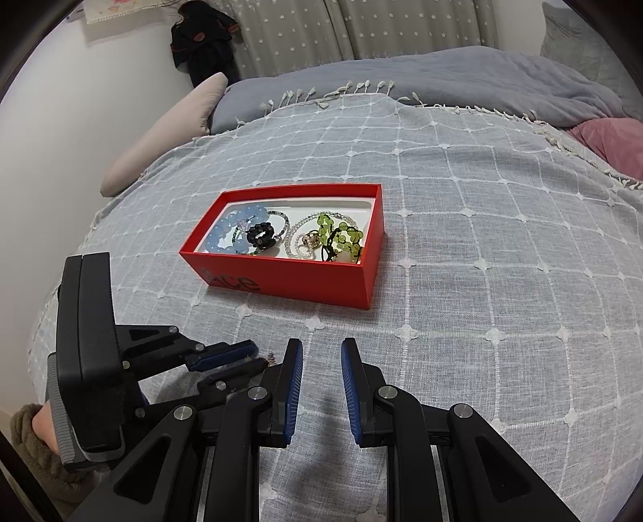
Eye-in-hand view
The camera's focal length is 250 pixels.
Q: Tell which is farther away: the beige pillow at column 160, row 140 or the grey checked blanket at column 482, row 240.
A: beige pillow
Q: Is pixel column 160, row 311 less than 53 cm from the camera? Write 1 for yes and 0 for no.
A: 1
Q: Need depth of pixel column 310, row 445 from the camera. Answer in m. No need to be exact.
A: 0.14
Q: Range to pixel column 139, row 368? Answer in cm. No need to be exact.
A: 13
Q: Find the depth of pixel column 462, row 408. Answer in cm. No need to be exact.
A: 7
